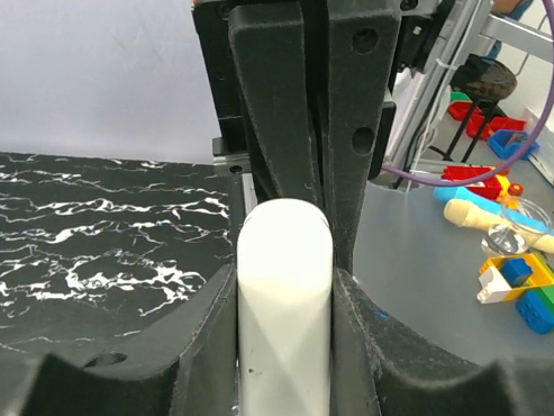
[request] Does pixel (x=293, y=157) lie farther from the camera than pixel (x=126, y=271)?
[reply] Nope
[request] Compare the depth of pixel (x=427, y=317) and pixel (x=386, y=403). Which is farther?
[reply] pixel (x=427, y=317)
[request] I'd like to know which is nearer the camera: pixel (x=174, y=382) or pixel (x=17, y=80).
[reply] pixel (x=174, y=382)
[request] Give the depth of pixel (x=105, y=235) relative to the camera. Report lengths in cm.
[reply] 62.8
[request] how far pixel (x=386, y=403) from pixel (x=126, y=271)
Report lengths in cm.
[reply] 57.6
